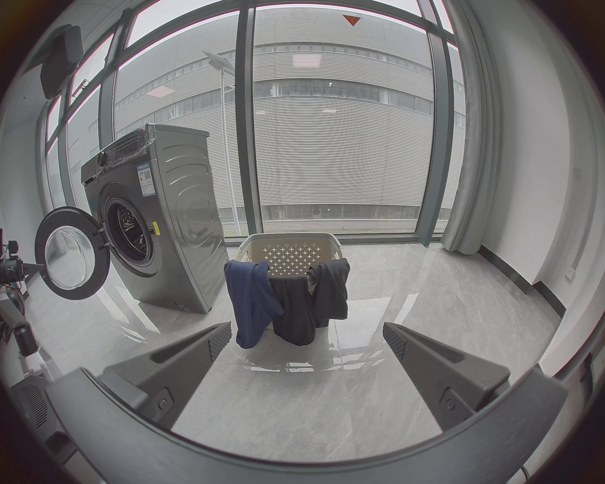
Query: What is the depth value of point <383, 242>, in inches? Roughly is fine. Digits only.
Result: 53
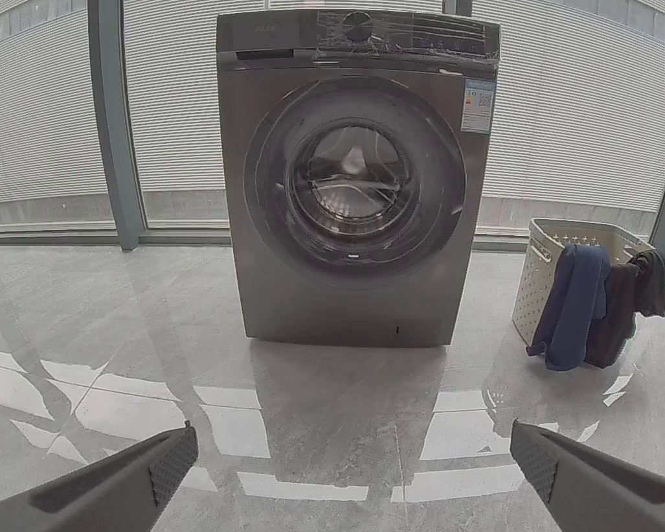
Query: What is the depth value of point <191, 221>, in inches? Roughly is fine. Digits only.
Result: 64
